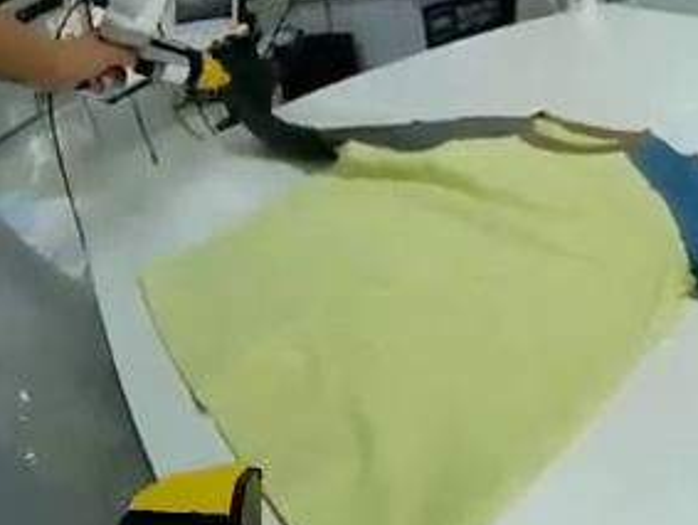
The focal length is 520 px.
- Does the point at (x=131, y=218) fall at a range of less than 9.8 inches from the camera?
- No
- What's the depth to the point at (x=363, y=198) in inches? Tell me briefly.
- Somewhere near 17.6 inches.
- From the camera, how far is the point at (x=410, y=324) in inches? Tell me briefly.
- Maybe 11.8 inches.
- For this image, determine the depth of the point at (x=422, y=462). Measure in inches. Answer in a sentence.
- It's roughly 8.8 inches from the lens.
